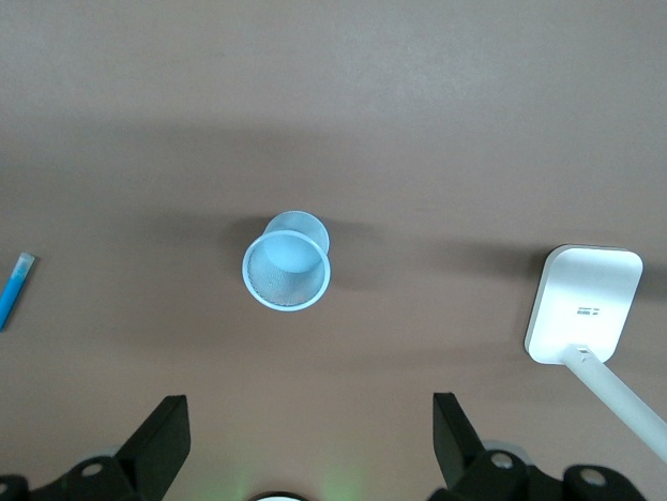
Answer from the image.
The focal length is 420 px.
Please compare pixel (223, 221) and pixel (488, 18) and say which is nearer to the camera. pixel (488, 18)
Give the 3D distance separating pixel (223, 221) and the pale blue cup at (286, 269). 0.097 metres
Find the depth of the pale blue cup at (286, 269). 0.519 metres
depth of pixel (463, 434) 0.118 metres
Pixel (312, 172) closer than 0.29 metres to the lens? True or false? false
